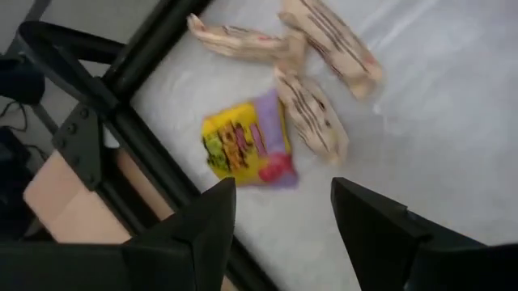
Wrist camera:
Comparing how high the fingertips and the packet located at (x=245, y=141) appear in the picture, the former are lower.
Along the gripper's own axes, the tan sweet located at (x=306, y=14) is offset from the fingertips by 1 inch right, 3 inches up and 3 inches forward.
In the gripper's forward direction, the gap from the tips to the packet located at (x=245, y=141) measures 3 inches.
